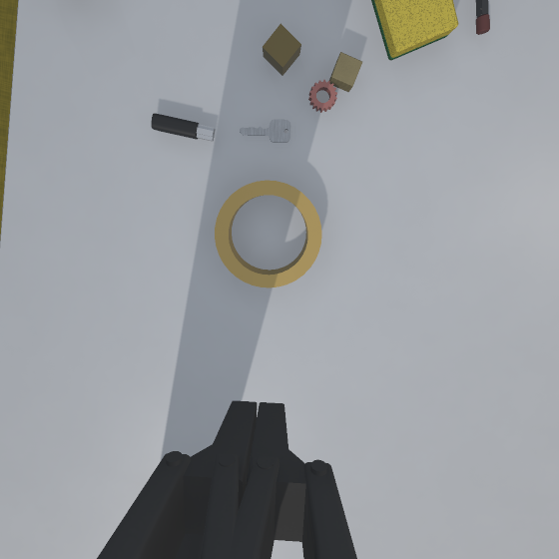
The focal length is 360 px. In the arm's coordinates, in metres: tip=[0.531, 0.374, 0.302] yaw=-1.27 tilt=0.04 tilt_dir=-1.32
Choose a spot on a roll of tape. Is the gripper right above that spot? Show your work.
Roll of tape: at (254, 272)
Where the gripper would land: (270, 284)
Error right in the picture ≈ -0.015 m
Error up in the picture ≈ 0.012 m
Picture right, in the arm's axes = (cos(yaw), sin(yaw)) = (cos(-1.27), sin(-1.27)) = (0.296, -0.955)
Picture up, in the arm's axes = (-sin(yaw), cos(yaw)) = (0.955, 0.296)
Move = error right * picture right + error up * picture up = -0.015 * (0.296, -0.955) + 0.012 * (0.955, 0.296) = (0.007, 0.018) m
Target = tip + move = (0.531, 0.374) + (0.007, 0.018) = (0.538, 0.392) m
Length of the move = sqrt(0.007^2 + 0.018^2) = 0.019 m
Lined up (within 0.02 m)? 0.019 < 0.02, so yes
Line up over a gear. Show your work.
Gear: at (326, 88)
Where the gripper would land: (270, 284)
Error right in the picture ≈ 0.045 m
Error up in the picture ≈ 0.183 m
Picture right, in the arm's axes = (cos(yaw), sin(yaw)) = (cos(-1.27), sin(-1.27)) = (0.296, -0.955)
Picture up, in the arm's axes = (-sin(yaw), cos(yaw)) = (0.955, 0.296)
Move = error right * picture right + error up * picture up = 0.045 * (0.296, -0.955) + 0.183 * (0.955, 0.296) = (0.188, 0.011) m
Target = tip + move = (0.531, 0.374) + (0.188, 0.011) = (0.719, 0.385) m
Length of the move = sqrt(0.188^2 + 0.011^2) = 0.188 m
Already lined up (within 0.02 m)? 0.188 >= 0.02, so no
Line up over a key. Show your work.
Key: at (272, 131)
Where the gripper would land: (270, 284)
Error right in the picture ≈ -0.003 m
Error up in the picture ≈ 0.144 m
Picture right, in the arm's axes = (cos(yaw), sin(yaw)) = (cos(-1.27), sin(-1.27)) = (0.296, -0.955)
Picture up, in the arm's axes = (-sin(yaw), cos(yaw)) = (0.955, 0.296)
Move = error right * picture right + error up * picture up = -0.003 * (0.296, -0.955) + 0.144 * (0.955, 0.296) = (0.137, 0.045) m
Target = tip + move = (0.531, 0.374) + (0.137, 0.045) = (0.668, 0.419) m
Length of the move = sqrt(0.137^2 + 0.045^2) = 0.144 m
Already lined up (within 0.02 m)? 0.144 >= 0.02, so no
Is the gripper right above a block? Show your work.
Block: at (345, 72)
Where the gripper would land: (270, 284)
Error right in the picture ≈ 0.060 m
Error up in the picture ≈ 0.193 m
Picture right, in the arm's axes = (cos(yaw), sin(yaw)) = (cos(-1.27), sin(-1.27)) = (0.296, -0.955)
Picture up, in the arm's axes = (-sin(yaw), cos(yaw)) = (0.955, 0.296)
Move = error right * picture right + error up * picture up = 0.060 * (0.296, -0.955) + 0.193 * (0.955, 0.296) = (0.202, 0.000) m
Target = tip + move = (0.531, 0.374) + (0.202, 0.000) = (0.733, 0.374) m
Length of the move = sqrt(0.202^2 + 0.000^2) = 0.202 m
Lined up (within 0.02 m)? 0.202 >= 0.02, so no
